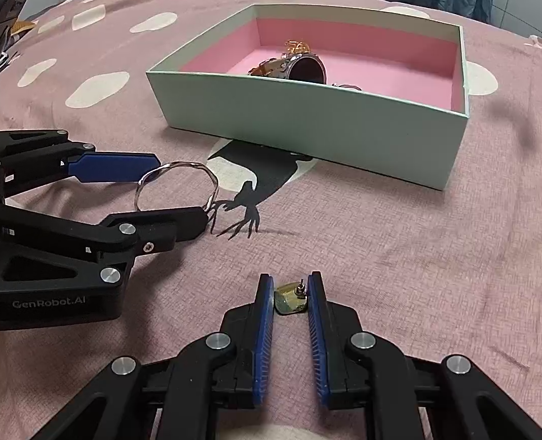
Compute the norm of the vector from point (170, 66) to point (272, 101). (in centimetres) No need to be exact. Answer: Estimated: 10 centimetres.
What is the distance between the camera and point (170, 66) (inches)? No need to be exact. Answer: That's 8 inches.
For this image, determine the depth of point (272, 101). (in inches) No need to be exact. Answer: I'd estimate 6 inches.
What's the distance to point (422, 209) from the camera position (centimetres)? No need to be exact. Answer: That's 14 centimetres.
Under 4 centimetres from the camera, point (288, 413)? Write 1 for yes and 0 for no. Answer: 0
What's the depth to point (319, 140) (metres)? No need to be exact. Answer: I'd estimate 0.16 metres.
